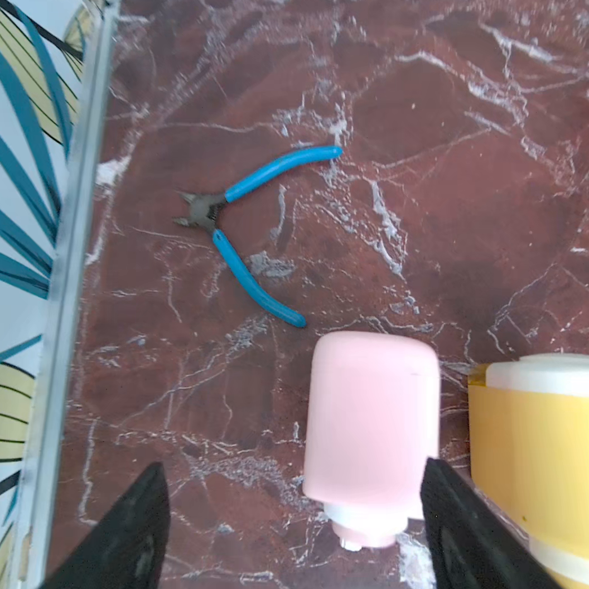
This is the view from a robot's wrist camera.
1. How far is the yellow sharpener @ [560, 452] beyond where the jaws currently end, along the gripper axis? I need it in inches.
Looks like 1.2 inches.
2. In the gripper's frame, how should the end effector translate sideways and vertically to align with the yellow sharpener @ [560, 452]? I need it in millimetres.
Shift 96 millimetres to the right and 32 millimetres down.
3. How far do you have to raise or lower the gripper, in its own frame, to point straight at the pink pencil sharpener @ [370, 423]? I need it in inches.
The gripper should go 1.3 inches down.
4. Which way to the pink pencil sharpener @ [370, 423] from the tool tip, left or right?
Right, that's it.
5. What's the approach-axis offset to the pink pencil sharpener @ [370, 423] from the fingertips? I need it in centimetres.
4.4 centimetres in the pointing direction.
